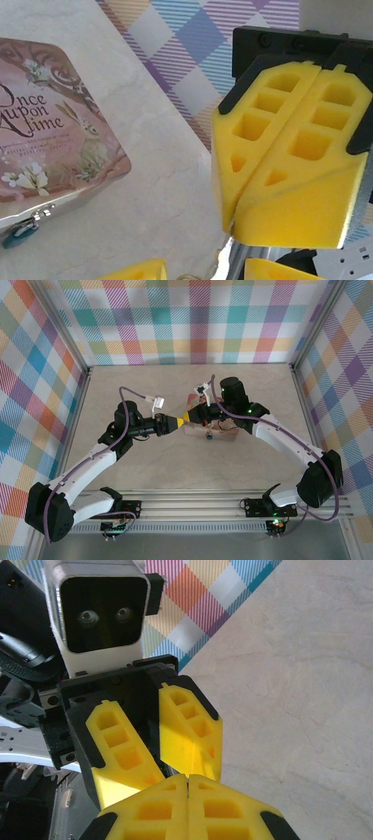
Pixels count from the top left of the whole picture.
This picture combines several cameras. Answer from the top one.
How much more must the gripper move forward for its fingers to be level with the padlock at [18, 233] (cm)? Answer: 15.1 cm
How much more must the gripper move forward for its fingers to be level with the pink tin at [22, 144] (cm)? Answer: 18.7 cm
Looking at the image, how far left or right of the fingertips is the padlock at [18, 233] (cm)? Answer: left 16.0 cm
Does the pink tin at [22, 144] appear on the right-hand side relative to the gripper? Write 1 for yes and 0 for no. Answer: 0
